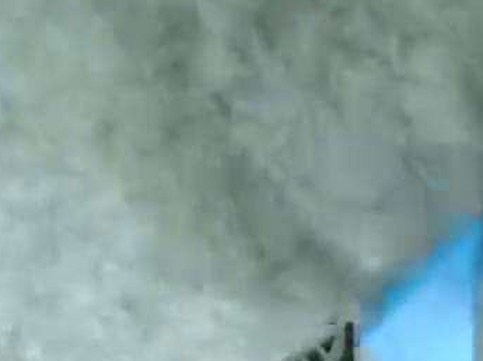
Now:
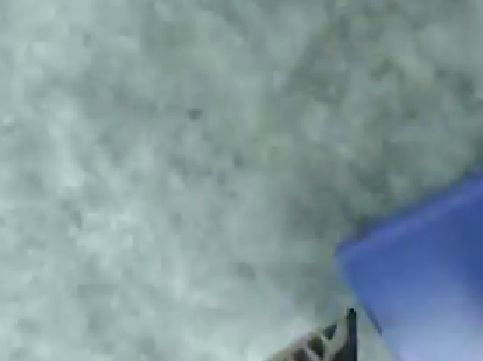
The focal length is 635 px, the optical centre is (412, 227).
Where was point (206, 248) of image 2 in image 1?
[368, 137]
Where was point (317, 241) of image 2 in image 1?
[481, 126]
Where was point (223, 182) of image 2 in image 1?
[390, 63]
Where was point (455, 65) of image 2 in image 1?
out of view
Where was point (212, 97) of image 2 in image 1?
out of view
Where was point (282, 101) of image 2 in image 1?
out of view
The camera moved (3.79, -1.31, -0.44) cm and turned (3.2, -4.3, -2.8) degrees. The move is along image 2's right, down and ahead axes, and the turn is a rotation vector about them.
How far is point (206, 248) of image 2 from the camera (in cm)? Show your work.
Same point in image 1: (368, 137)
Lens distortion: small
Without the rotation = (368, 137) rotated by (-3.2, 4.3, 2.8) degrees = (419, 172)
Disparity in x = 419 - 206 = 213 px
Pixels from centre = 419 - 412 = 7 px
Depth = (focal length × move right - pixels from centre × move ahead) / disparity = (635 × 3.79 - 7 × (-0.44)) / 213 = (2406.65 - (-3.08)) / 213 = 2409.73 / 213 = 11.3 cm
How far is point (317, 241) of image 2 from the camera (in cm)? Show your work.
Same point in image 1: (481, 126)
Lens distortion: small
Without the rotation = (481, 126) rotated by (-3.2, 4.3, 2.8) degrees = (533, 166)
Disparity in x = 533 - 317 = 216 px
Pixels from centre = 533 - 412 = 121 px
Depth = (focal length × move right - pixels from centre × move ahead) / disparity = (635 × 3.79 - 121 × (-0.44)) / 216 = (2406.65 - (-53.24)) / 216 = 2459.89 / 216 = 11.4 cm
